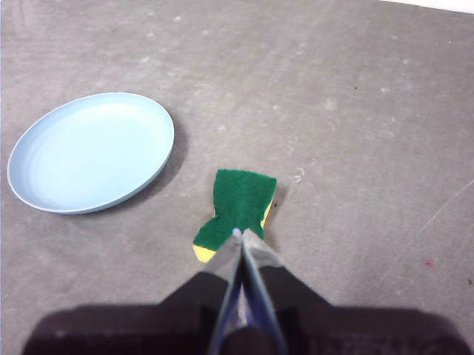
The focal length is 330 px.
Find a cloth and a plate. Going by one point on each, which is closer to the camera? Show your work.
Cloth: pixel (238, 205), depth ≈ 33.7 cm
Plate: pixel (92, 151), depth ≈ 44.0 cm
Depths: 33.7 < 44.0
Answer: cloth
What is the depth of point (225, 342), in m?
0.083
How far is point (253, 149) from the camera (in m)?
0.433
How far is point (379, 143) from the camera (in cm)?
42.4
